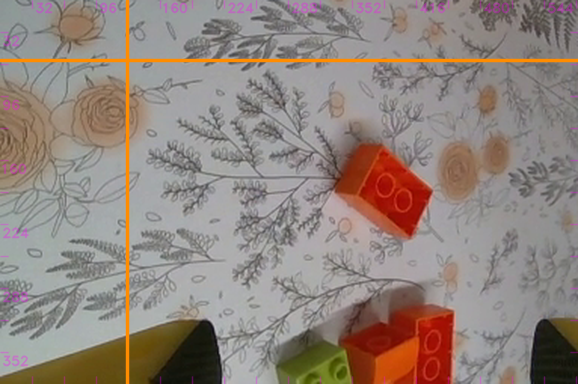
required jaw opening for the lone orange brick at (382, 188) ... 3.4 centimetres
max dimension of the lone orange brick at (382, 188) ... 5.3 centimetres
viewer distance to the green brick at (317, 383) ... 28.8 centimetres
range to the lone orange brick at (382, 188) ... 31.4 centimetres
